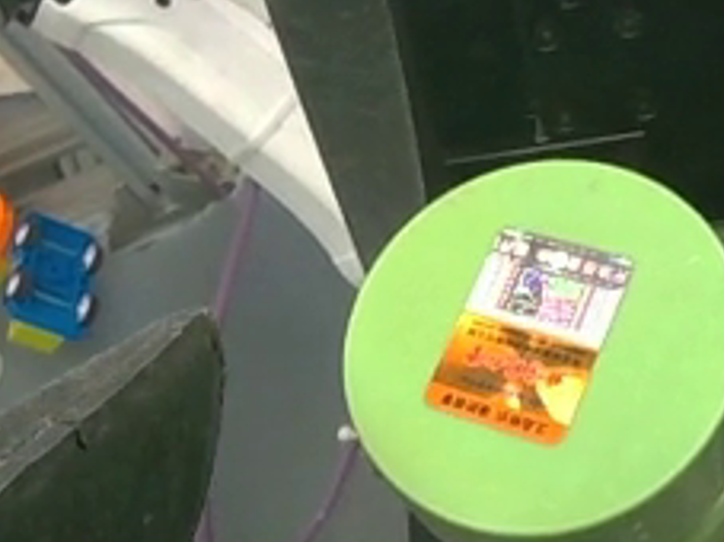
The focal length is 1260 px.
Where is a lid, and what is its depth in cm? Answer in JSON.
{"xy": [588, 250], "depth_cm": 15.4}
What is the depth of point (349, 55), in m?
0.21
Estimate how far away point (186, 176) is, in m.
0.91
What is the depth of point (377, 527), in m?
0.67
